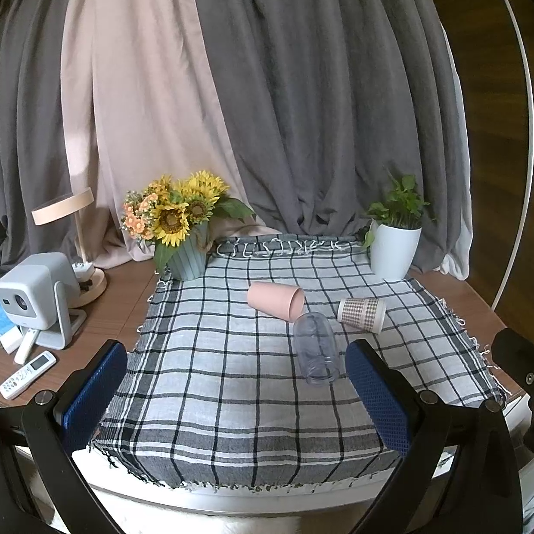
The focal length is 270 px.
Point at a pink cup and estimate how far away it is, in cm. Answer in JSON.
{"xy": [276, 299], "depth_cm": 51.8}
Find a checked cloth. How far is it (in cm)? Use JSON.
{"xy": [221, 387], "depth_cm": 40.4}
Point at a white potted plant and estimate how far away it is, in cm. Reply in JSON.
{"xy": [394, 249], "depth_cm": 57.5}
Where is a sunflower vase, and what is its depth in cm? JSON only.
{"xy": [187, 258], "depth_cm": 67.0}
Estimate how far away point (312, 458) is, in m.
0.279
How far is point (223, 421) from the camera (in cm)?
34.7
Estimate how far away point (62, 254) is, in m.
0.507
